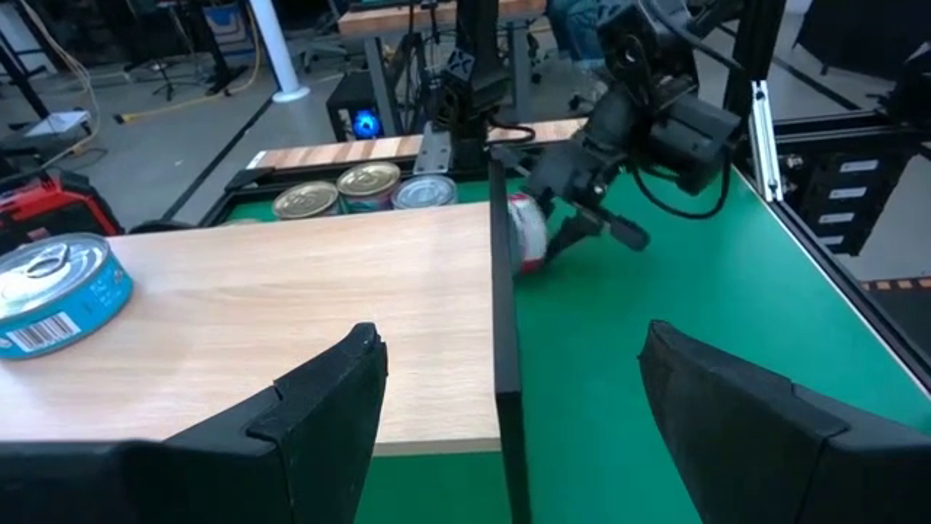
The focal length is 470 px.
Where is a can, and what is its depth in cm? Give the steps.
Pixel: (66, 283)
Opposite edges: (41, 240), (73, 343)
Apparent span = √((73 - 41)² + (343 - 240)²) = 108 px
True span ≈ 6.7 cm
Depth = focal length × true span / apparent span = 470 × 6.7 / 108 = 29.2 cm
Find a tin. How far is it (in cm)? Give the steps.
Pixel: (428, 191)
Opposite edges: (392, 194), (456, 188)
Apparent span = √((456 - 392)² + (194 - 188)²) = 64 px
True span ≈ 8.3 cm
Depth = focal length × true span / apparent span = 470 × 8.3 / 64 = 61.0 cm
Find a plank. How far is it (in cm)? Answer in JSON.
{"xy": [250, 297], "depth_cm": 29.9}
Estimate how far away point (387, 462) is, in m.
0.37
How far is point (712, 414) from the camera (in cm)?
7.9
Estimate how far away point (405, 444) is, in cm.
20.9
